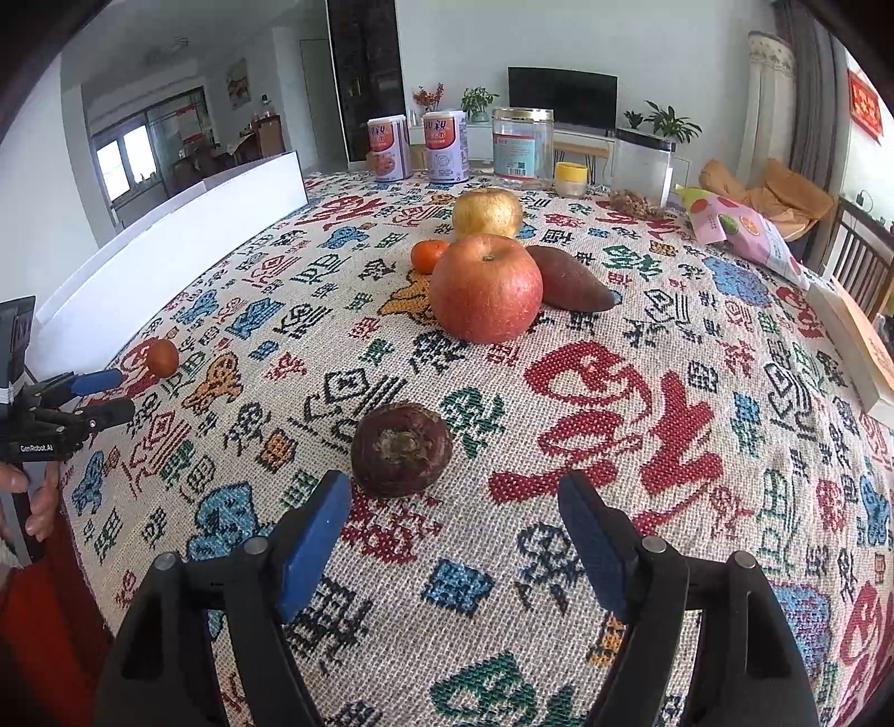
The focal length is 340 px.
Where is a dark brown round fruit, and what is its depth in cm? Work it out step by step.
Position in the image: (402, 448)
Edges: (351, 450), (451, 447)
Size in the image = √((451 − 351)² + (450 − 447)²) = 100 px
Actual size ≈ 4.2 cm
Depth = focal length × actual size ÷ size in the image = 340 × 4.2 ÷ 100 = 14.3 cm
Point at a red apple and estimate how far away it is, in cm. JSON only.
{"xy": [485, 288], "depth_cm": 17.6}
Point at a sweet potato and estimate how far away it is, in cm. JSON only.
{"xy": [569, 286], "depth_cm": 20.4}
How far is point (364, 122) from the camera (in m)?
2.592
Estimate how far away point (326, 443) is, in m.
0.168
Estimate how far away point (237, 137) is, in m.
3.221
